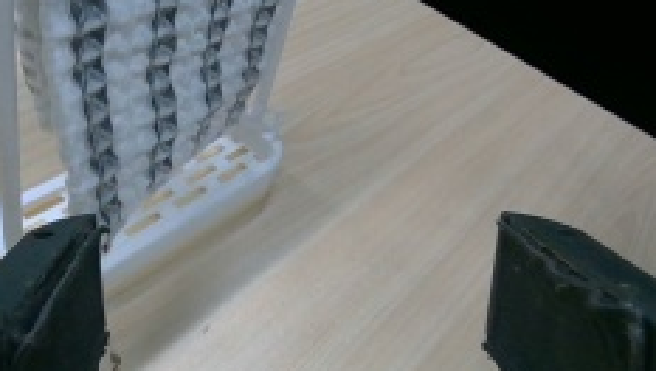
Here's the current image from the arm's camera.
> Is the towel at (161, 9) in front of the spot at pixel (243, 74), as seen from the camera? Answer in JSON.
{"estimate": true}
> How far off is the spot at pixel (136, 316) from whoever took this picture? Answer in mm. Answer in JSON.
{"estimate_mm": 265}
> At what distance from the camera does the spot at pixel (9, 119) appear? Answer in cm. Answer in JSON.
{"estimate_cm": 18.5}
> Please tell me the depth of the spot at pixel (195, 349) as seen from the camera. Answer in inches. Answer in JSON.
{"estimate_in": 10.3}
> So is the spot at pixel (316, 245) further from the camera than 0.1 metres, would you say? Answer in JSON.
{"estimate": true}
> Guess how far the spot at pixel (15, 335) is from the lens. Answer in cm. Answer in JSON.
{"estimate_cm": 6.3}
